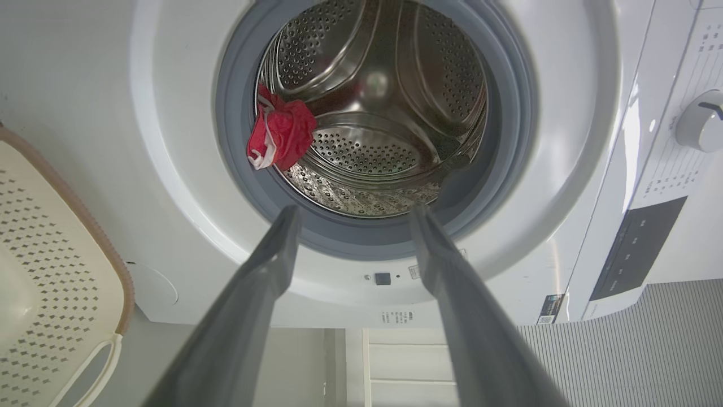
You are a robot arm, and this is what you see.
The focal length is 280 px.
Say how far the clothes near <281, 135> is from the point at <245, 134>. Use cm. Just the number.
11.4
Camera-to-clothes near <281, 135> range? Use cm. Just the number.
46.0
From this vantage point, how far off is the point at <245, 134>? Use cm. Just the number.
34.9
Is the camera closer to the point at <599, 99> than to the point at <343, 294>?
Yes
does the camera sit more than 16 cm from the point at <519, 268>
Yes
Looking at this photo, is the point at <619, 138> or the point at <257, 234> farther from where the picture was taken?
point at <257, 234>
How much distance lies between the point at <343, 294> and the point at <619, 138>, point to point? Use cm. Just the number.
38.6
